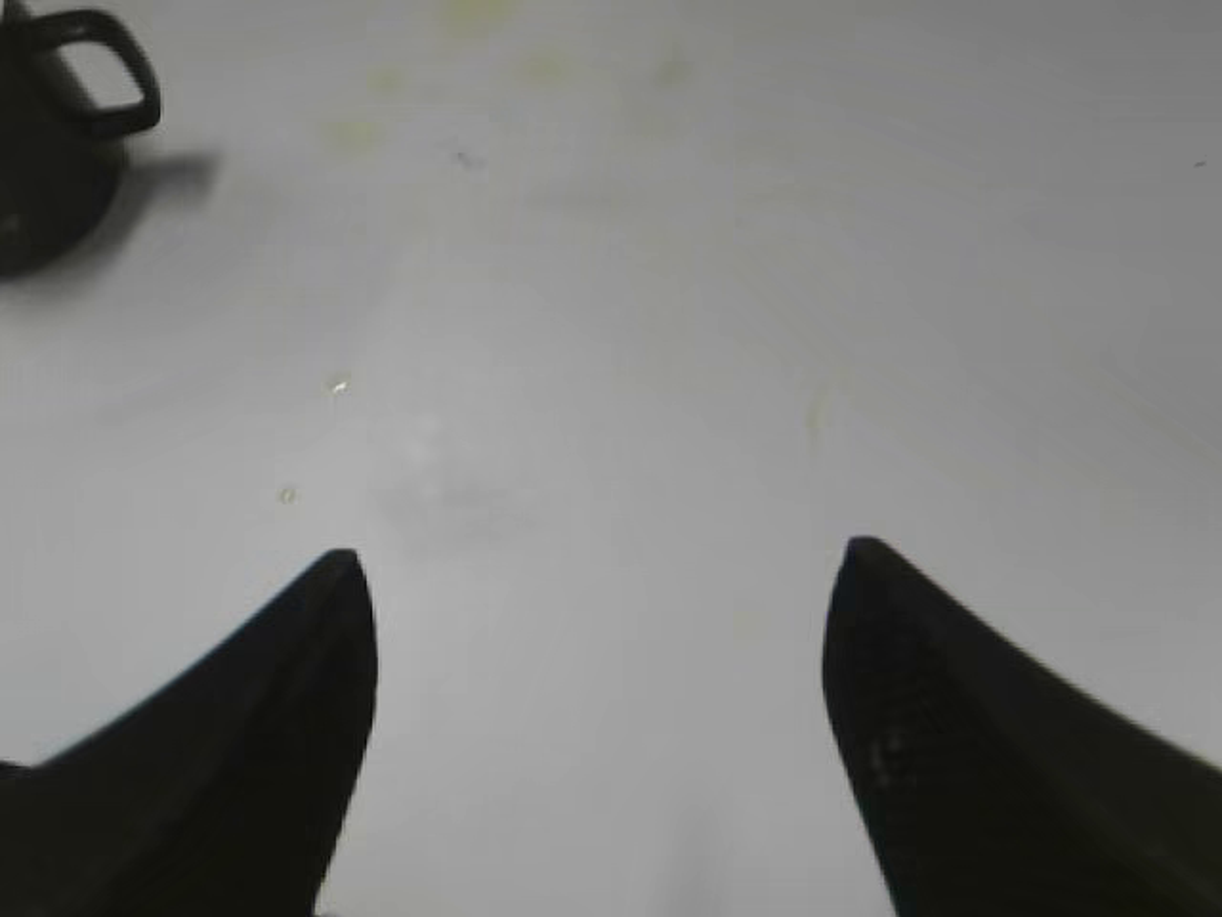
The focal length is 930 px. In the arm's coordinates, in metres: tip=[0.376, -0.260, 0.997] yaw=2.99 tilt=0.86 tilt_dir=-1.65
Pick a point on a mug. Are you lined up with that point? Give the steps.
Mug: pixel (56, 134)
Going straight down, the gripper lands at: (648, 764)
Error right in the image: about -0.212 m
Error up in the image: about 0.222 m
Image right, in the arm's axes = (cos(yaw), sin(yaw)) = (cos(2.99), sin(2.99)) = (-0.989, 0.151)
Image up, in the arm's axes = (-sin(yaw), cos(yaw)) = (-0.151, -0.989)
Move = error right * image right + error up * image up = -0.212 * (-0.989, 0.151) + 0.222 * (-0.151, -0.989) = (0.176, -0.252) m
New position = tip + move = (0.376, -0.260) + (0.176, -0.252) = (0.552, -0.512) m
Distance to move = sqrt(0.176^2 + (-0.252)^2) = 0.307 m
Lined up (within 0.02 m)? 0.307 >= 0.02, so no
